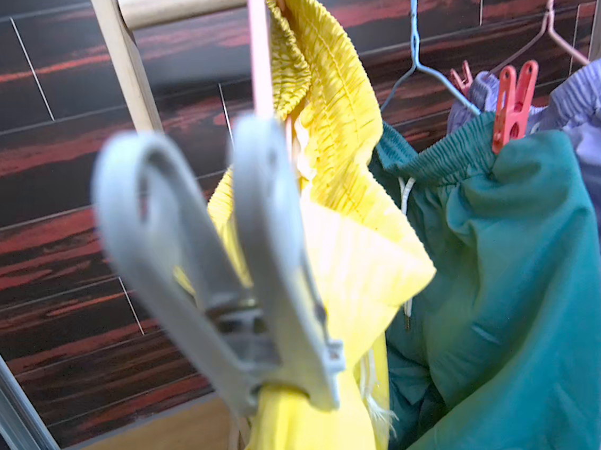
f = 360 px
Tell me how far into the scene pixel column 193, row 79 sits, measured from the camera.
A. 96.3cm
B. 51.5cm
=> B
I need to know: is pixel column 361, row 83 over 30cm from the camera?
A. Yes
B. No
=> B
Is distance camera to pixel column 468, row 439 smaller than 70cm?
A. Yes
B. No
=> A
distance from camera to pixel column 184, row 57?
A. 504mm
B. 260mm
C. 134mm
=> A
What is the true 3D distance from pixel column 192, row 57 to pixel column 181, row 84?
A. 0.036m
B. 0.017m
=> A
